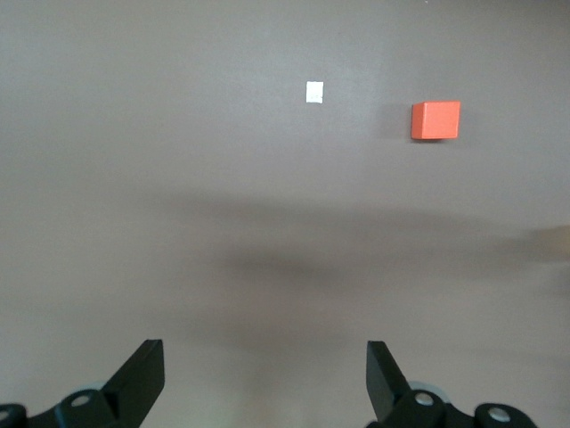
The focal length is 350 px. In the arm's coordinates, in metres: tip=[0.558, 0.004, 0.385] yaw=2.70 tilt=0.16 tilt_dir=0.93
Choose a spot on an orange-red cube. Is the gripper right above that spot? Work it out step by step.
Orange-red cube: at (434, 118)
Where the gripper would land: (289, 196)
Offset right in the image ≈ 0.199 m
Offset up in the image ≈ 0.114 m
Image right, in the arm's axes = (cos(yaw), sin(yaw)) = (cos(2.70), sin(2.70)) = (-0.904, 0.427)
Image up, in the arm's axes = (-sin(yaw), cos(yaw)) = (-0.427, -0.904)
Move = offset right × image right + offset up × image up = 0.199 × (-0.904, 0.427) + 0.114 × (-0.427, -0.904) = (-0.229, -0.018) m
Target = tip + move = (0.558, 0.004) + (-0.229, -0.018) = (0.329, -0.014) m
Distance to move = √((-0.229)² + (-0.018)²) = 0.230 m
Lined up (within 0.02 m)? 0.230 ≥ 0.02, so no
